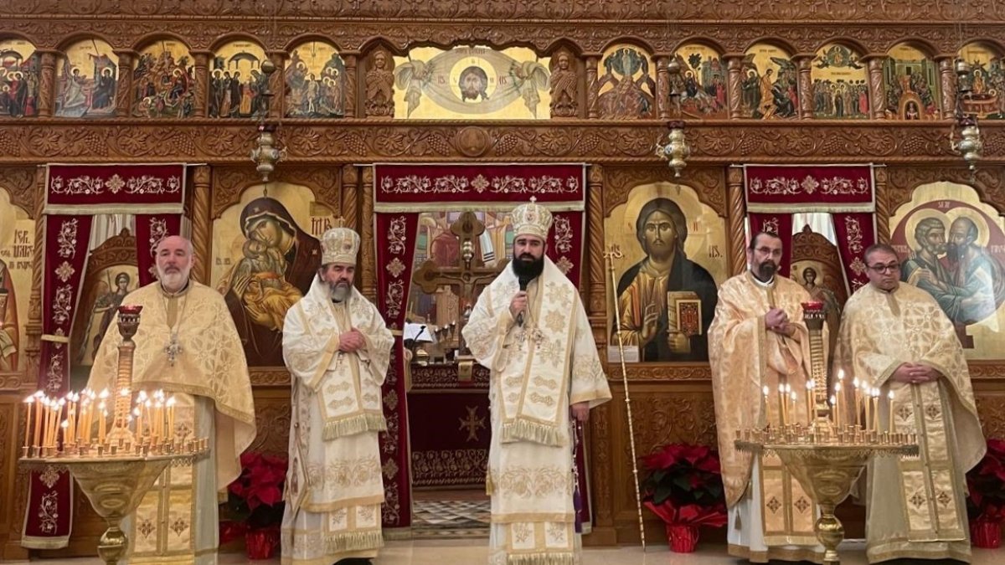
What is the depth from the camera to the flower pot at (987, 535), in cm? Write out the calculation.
Opposite edges: (970, 527), (1004, 527)
Real span parallel to the image plane ≈ 27.8 cm
Apparent span = 1004 − 970 = 34 px
Focal length ≈ 830 px
Distance = focal length × real span ÷ apparent span = 830 × 27.8 ÷ 34 = 678.6 cm
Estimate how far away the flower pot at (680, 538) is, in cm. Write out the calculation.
Opposite edges: (666, 534), (699, 534)
Real span parallel to the image plane ≈ 25.9 cm
Apparent span = 699 − 666 = 33 px
Distance = focal length × real span ÷ apparent span = 830 × 25.9 ÷ 33 = 651.4 cm
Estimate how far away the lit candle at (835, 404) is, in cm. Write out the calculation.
Opposite edges: (836, 382), (835, 425)
Real span parallel to the image plane ≈ 22.5 cm
Apparent span = √((836 − 835)² + (425 − 382)²) = 43 px
Distance = focal length × real span ÷ apparent span = 830 × 22.5 ÷ 43 = 434.3 cm
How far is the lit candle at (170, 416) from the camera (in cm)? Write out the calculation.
Opposite edges: (170, 395), (169, 442)
Real span parallel to the image plane ≈ 23.5 cm
Apparent span = √((170 − 169)² + (442 − 395)²) = 47 px
Distance = focal length × real span ÷ apparent span = 830 × 23.5 ÷ 47 = 415.0 cm
